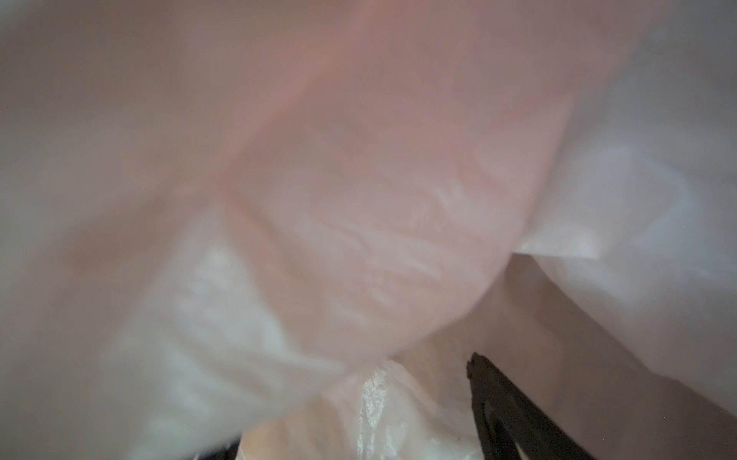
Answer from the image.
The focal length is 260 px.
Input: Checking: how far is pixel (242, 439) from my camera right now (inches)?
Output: 5.5 in
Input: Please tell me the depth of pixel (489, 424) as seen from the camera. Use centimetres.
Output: 8.2 cm
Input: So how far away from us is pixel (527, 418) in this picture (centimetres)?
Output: 6.4 cm
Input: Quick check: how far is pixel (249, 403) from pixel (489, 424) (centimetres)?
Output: 11.9 cm
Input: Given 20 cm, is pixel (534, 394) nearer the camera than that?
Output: yes
